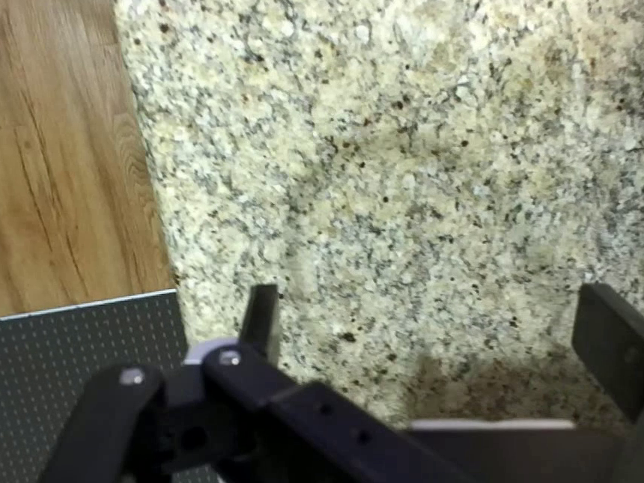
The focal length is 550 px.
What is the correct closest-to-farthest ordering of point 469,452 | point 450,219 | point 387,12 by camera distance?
1. point 469,452
2. point 387,12
3. point 450,219

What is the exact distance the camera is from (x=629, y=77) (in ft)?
1.387

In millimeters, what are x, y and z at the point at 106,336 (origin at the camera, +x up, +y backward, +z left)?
(-231, -1334, 521)

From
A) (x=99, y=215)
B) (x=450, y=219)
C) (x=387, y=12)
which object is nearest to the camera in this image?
(x=387, y=12)

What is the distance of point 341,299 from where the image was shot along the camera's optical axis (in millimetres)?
451

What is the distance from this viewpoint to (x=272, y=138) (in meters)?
0.420

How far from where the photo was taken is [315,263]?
1.454ft

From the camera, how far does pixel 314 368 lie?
0.463 m

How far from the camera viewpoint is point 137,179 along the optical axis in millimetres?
1257

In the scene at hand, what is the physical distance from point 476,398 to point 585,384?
0.320 feet

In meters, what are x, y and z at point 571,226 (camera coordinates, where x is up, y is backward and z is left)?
(0.012, -0.446, -0.204)

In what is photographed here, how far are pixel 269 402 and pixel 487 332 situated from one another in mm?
400

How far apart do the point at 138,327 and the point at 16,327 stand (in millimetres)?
285

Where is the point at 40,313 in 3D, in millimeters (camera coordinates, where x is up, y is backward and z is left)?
(-172, -1314, 671)

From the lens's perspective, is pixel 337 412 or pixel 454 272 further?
pixel 454 272

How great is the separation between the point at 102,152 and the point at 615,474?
1303 mm

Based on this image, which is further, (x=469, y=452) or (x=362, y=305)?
(x=362, y=305)

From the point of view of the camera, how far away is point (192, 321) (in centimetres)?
44.9

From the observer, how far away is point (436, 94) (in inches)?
16.49

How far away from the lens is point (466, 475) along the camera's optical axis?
7.4 centimetres

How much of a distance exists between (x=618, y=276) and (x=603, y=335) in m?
0.358

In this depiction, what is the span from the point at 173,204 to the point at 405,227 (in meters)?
0.183

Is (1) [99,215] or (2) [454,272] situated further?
(1) [99,215]
